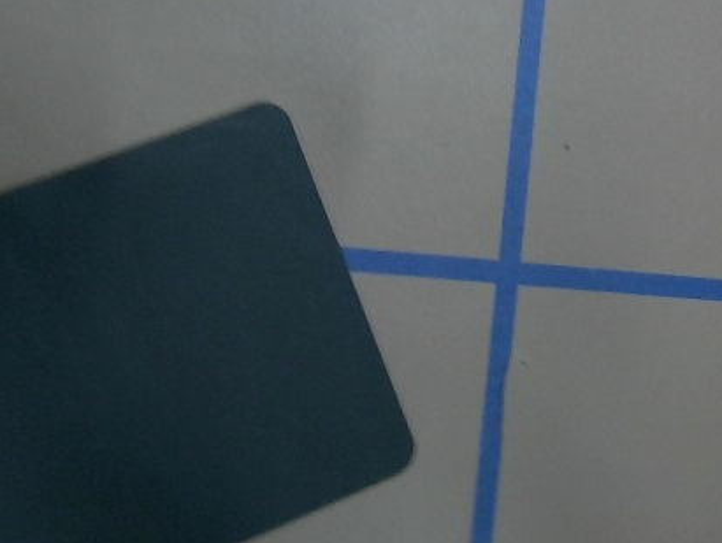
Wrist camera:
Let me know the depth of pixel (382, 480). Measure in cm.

34cm

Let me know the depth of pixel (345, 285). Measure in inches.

13in

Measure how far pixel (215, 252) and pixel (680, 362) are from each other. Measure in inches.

8in

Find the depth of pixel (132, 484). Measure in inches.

13in

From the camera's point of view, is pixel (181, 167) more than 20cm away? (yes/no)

Yes

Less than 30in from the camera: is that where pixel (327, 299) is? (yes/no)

Yes

